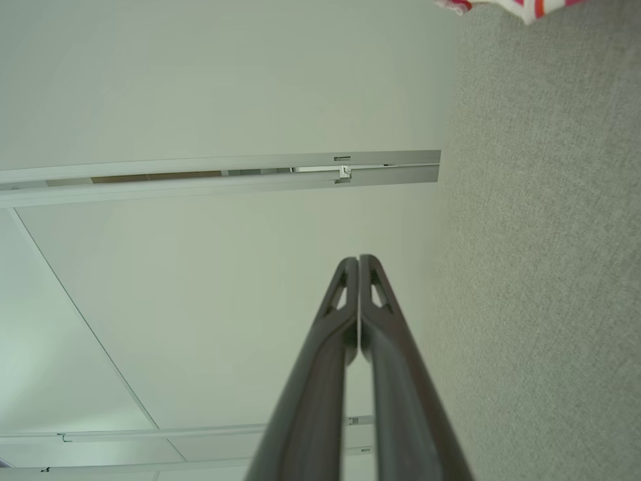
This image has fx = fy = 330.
Q1. how far away is the spot at x=233, y=193 from the camera in this shot
A1. It's roughly 76.3 cm from the lens.

Q2. Range to the spot at x=147, y=75?
A2. It's 64.3 cm away.

Q3. Work out whether the spot at x=141, y=252 or the spot at x=487, y=415 is the more distant one.
A3. The spot at x=141, y=252 is deeper.

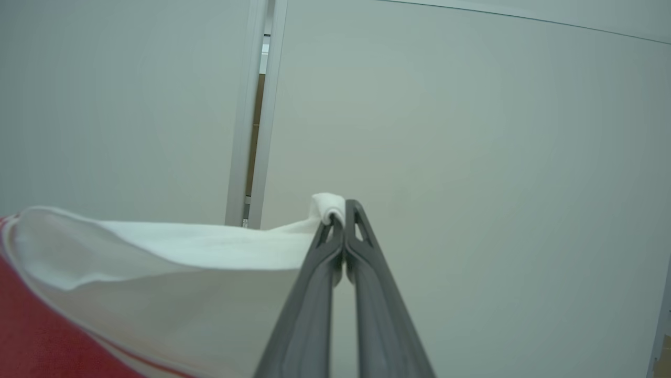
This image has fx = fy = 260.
Q4. how far away is the spot at x=602, y=71 from the camera in this shot
A4. It's roughly 59.5 cm from the lens.

Q5. Range to the spot at x=117, y=141?
A5. It's 59.7 cm away.

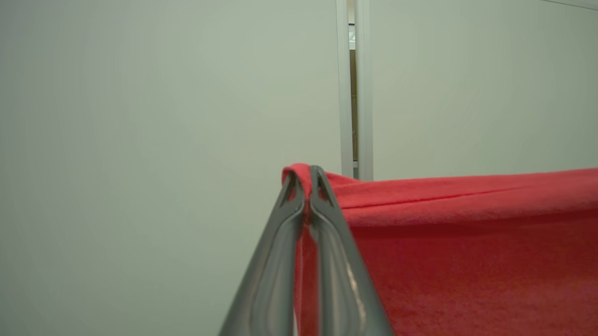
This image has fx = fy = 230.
Q6. how far away is the spot at x=484, y=88 from the camera in this shot
A6. It's roughly 60.9 cm from the lens.

Q7. Range to the spot at x=159, y=17?
A7. It's 51.5 cm away.

